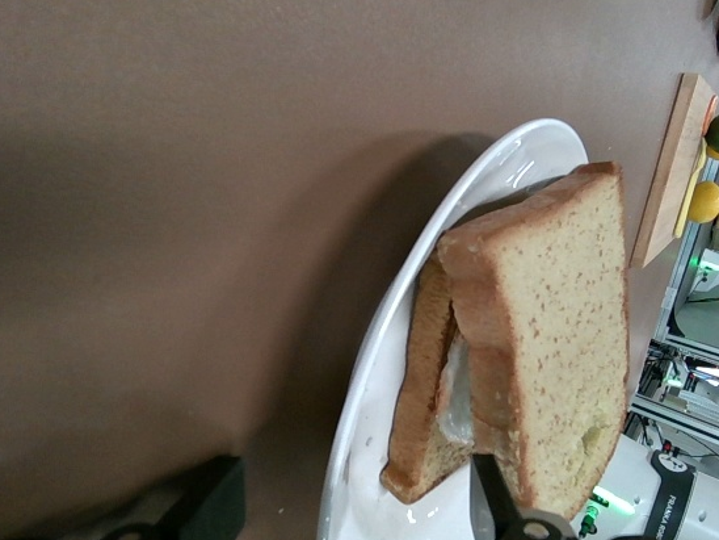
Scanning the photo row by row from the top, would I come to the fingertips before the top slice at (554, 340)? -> No.
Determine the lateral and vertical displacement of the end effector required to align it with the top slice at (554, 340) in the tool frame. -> 7.2 centimeters to the right and 3.8 centimeters up.
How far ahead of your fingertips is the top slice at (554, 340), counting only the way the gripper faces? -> Looks like 2.6 centimeters.
